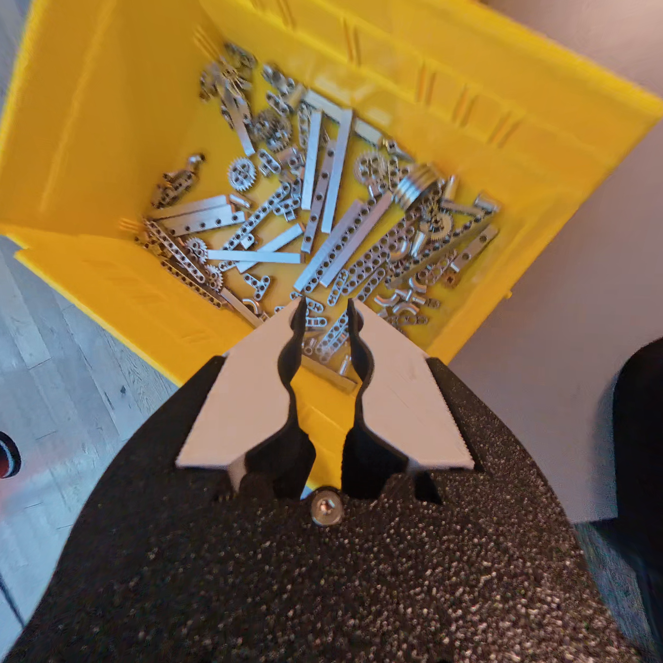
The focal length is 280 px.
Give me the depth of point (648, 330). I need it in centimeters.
19.0

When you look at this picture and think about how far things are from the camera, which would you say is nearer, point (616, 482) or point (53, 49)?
point (53, 49)

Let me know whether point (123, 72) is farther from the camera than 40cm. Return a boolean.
false

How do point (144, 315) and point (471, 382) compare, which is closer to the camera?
point (144, 315)

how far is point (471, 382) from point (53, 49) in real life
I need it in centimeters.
34.0

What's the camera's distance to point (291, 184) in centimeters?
21.6

